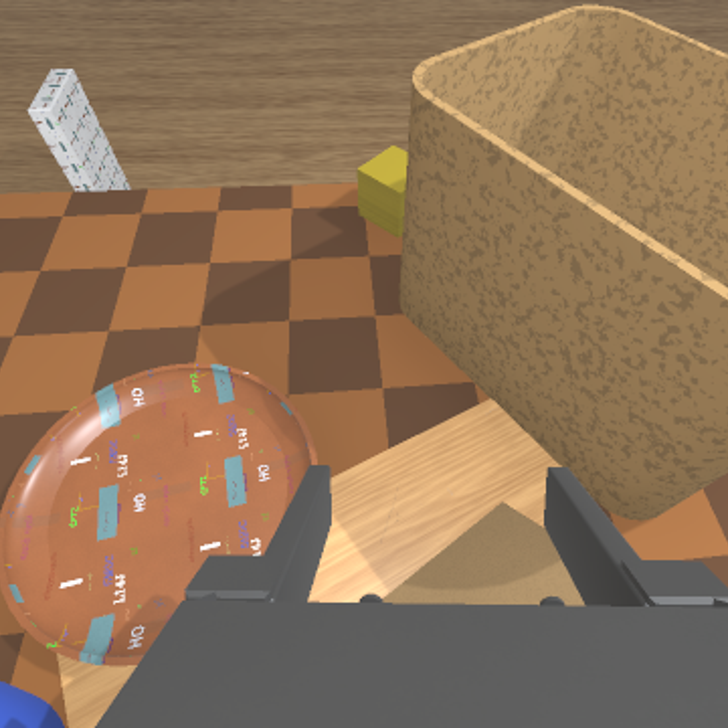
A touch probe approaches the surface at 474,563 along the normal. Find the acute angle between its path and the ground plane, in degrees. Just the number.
52
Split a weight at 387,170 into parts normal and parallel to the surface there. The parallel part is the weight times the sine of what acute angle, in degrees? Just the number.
1
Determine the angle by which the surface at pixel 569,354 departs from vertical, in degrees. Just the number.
0
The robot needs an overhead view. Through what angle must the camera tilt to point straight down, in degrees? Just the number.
34
